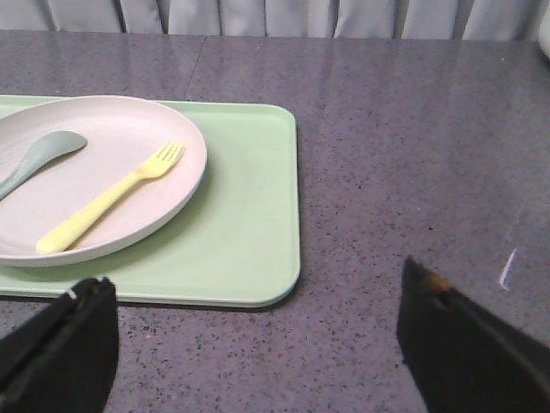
Prompt: Camera-to-light green tray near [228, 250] range?
Response: About 35.6 centimeters.

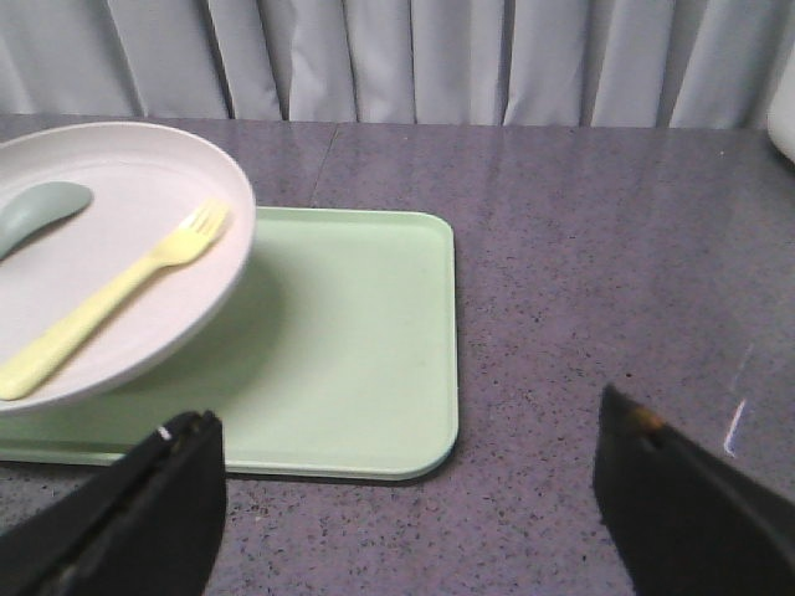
Prompt: Camera-to-light green tray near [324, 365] range?
Response: About 38.3 centimeters.

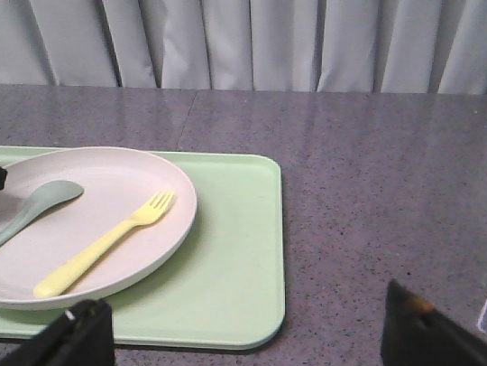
Prompt: Camera-to-teal spoon range?
Response: About 44.2 centimeters.

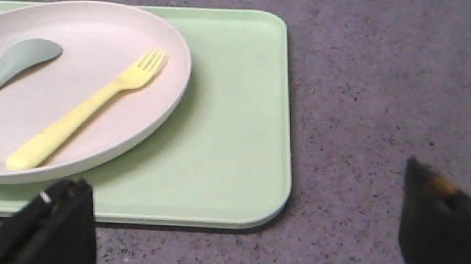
Prompt: Camera-to-plate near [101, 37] range?
Response: About 48.3 centimeters.

